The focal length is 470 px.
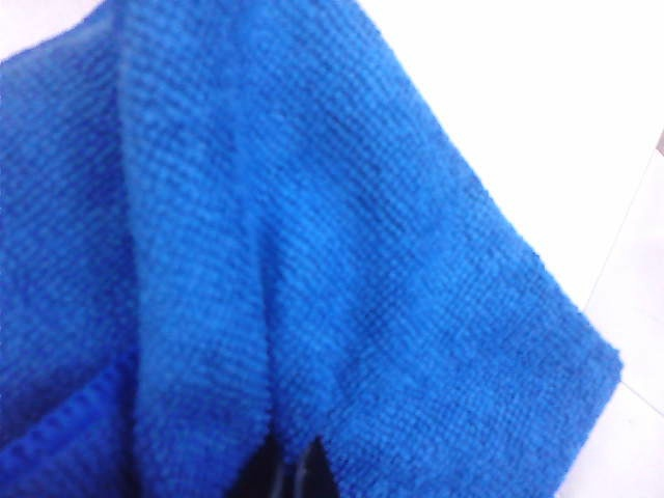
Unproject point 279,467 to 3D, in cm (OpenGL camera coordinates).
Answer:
(-1.1, -3.7, -8.1)

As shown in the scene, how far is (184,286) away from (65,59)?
4.0 cm

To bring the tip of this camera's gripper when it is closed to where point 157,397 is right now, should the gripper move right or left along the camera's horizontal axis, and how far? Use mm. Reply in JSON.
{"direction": "left", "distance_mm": 21}

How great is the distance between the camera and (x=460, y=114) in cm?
12.4

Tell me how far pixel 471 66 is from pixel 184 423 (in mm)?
110

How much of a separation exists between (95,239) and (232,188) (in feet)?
0.082

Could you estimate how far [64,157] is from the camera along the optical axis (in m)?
0.076

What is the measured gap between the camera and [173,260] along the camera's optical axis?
0.246 ft

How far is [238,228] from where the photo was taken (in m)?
0.078

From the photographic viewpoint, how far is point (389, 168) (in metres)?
0.087

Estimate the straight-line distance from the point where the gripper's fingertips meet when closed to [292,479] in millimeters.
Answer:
14

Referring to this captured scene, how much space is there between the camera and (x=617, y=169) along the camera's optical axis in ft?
0.479

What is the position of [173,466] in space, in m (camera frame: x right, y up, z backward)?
(-0.029, -0.037, -0.081)

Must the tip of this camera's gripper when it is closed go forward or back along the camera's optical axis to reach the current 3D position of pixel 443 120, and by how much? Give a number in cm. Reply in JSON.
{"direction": "forward", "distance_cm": 2.7}

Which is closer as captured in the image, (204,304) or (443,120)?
(204,304)

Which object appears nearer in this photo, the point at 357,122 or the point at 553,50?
the point at 357,122

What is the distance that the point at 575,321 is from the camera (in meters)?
0.112

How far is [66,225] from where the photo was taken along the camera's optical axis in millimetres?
78

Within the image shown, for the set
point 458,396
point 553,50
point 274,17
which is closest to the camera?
point 274,17

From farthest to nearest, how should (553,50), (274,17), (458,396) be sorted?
(553,50) > (458,396) > (274,17)

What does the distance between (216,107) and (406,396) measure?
68 mm

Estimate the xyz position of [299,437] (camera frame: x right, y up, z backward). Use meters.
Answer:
(-0.008, -0.035, -0.087)

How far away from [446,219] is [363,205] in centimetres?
1.9

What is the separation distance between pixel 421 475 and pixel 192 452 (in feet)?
0.163

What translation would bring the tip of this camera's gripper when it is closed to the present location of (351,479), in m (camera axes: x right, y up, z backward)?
(0.011, -0.009, -0.002)

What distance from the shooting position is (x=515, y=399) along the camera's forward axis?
108 mm

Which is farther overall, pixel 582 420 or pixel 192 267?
pixel 582 420
